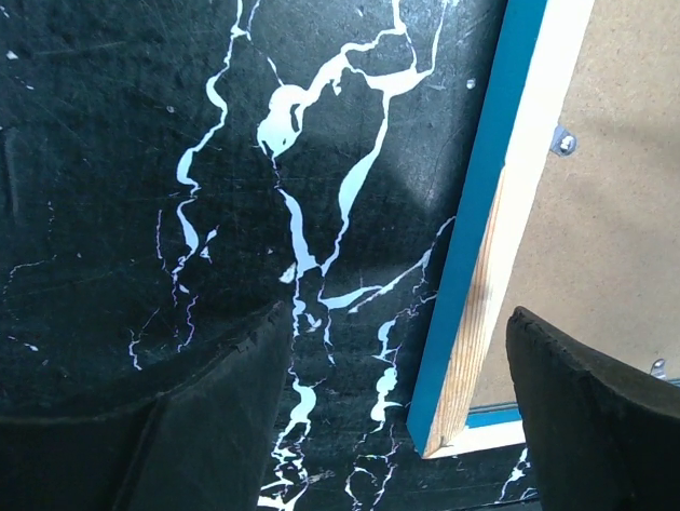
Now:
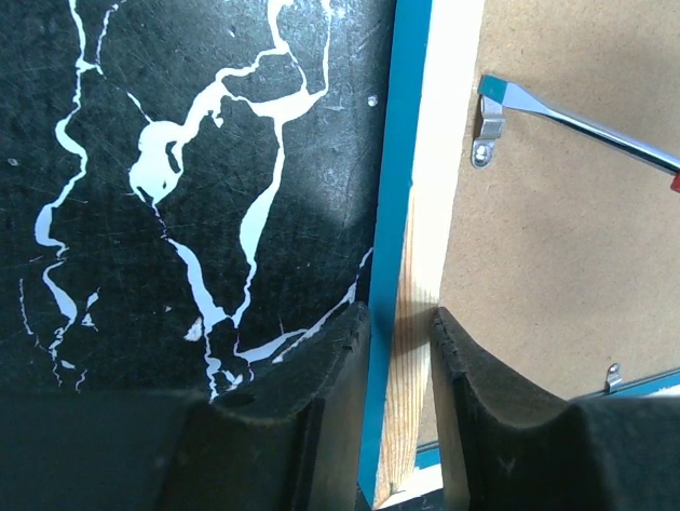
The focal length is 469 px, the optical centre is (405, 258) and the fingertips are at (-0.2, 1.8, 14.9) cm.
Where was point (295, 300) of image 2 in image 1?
[376, 258]
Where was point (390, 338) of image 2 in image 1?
[462, 305]
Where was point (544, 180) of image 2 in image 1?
[620, 174]
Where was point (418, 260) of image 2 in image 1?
[497, 236]
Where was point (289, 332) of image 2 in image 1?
[367, 286]
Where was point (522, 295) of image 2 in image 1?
[584, 280]
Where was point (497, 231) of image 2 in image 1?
[569, 217]
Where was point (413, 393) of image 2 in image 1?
[474, 356]
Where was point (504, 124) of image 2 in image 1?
[591, 118]
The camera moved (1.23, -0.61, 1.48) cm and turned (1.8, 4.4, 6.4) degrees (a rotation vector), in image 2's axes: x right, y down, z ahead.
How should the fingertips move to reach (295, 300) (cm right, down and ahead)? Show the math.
Match in image 1: (376, 258)
Lens distortion: small
Corrected for the turn = (376, 258) rotated by (-1.8, -4.4, -6.4) degrees = (341, 278)
Disparity in x = 341 − 295 = 46 px
Pixels from centre = 341 − 405 = -64 px
Depth = (focal length × move right − pixels from centre × move ahead) ÷ disparity = (469 × 1.23 − (-64) × 1.48) ÷ 46 = (576.87 − (-94.72)) ÷ 46 = 671.59 ÷ 46 = 14.6 cm
Right of the camera = (x − centre x) × depth ÷ focal length = (295 − 405) × 14.6 ÷ 469 = -3.4 cm
Down from the camera = (y − centre y) × depth ÷ focal length = (300 − 258) × 14.6 ÷ 469 = 1.3 cm
Offset = (right, down, depth) − fingertips = (-3.4, 1.3, 14.6) − (-0.2, 1.8, 14.9) = (-3.2, -0.5, -0.3) cm
Between the fingers? maybe
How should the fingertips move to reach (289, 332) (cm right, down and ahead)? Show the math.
Match in image 1: (367, 286)
Lens distortion: small
Corrected for the turn = (367, 286) rotated by (-1.8, -4.4, -6.4) degrees = (335, 307)
Disparity in x = 335 − 289 = 46 px
Pixels from centre = 335 − 405 = -70 px
Depth = (focal length × move right − pixels from centre × move ahead) ÷ disparity = (469 × 1.23 − (-70) × 1.48) ÷ 46 = (576.87 − (-103.6)) ÷ 46 = 680.47 ÷ 46 = 14.8 cm
Right of the camera = (x − centre x) × depth ÷ focal length = (289 − 405) × 14.8 ÷ 469 = -3.7 cm
Down from the camera = (y − centre y) × depth ÷ focal length = (332 − 258) × 14.8 ÷ 469 = 2.3 cm
Offset = (right, down, depth) − fingertips = (-3.7, 2.3, 14.8) − (-0.2, 1.8, 14.9) = (-3.5, 0.5, -0.1) cm
Between the fingers? maybe
